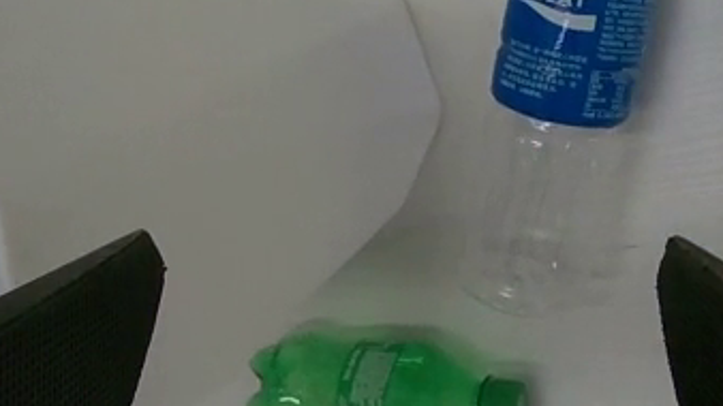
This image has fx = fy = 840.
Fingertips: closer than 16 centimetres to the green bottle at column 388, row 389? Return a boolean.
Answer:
False
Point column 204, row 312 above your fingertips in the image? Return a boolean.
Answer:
False
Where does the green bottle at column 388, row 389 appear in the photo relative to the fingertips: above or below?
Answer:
Below
